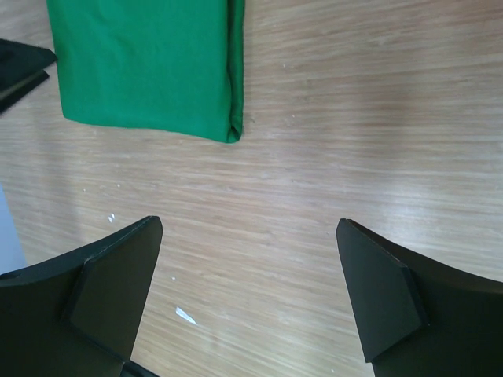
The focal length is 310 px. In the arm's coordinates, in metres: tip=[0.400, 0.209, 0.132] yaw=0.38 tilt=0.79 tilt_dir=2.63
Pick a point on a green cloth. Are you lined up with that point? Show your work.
Green cloth: pixel (147, 63)
Spot straight below the gripper: (326, 176)
Error right in the image ~ -0.171 m
Error up in the image ~ 0.089 m
Image right, in the arm's axes = (cos(yaw), sin(yaw)) = (cos(0.38), sin(0.38)) = (0.929, 0.371)
Image up, in the arm's axes = (-sin(yaw), cos(yaw)) = (-0.371, 0.929)
Move = error right * image right + error up * image up = -0.171 * (0.929, 0.371) + 0.089 * (-0.371, 0.929) = (-0.192, 0.019) m
New position = tip + move = (0.400, 0.209) + (-0.192, 0.019) = (0.208, 0.228) m
Length of the move = sqrt((-0.192)**2 + 0.019**2) = 0.193 m
Lined up (within 0.02 m)? 0.193 >= 0.02, so no
